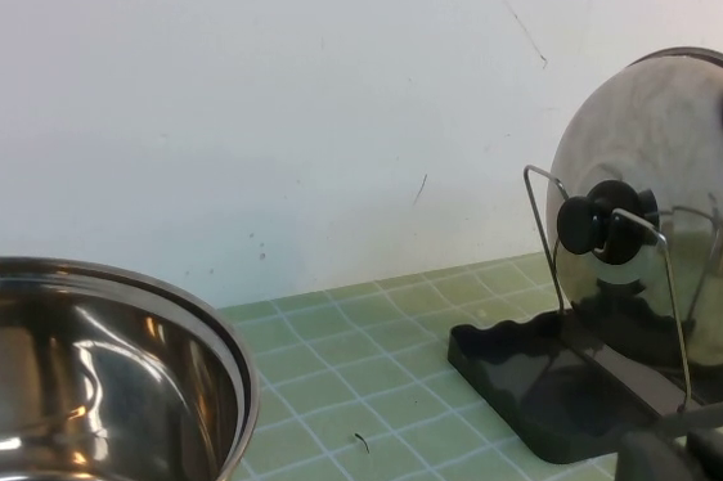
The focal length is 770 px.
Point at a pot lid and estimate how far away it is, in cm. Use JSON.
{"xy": [679, 143], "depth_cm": 47.6}
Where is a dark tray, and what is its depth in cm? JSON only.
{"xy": [571, 396], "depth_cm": 56.5}
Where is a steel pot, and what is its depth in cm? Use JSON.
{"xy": [113, 387], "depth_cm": 42.0}
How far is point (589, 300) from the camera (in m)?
0.556
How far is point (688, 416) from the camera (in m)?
0.534
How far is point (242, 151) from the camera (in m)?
0.581
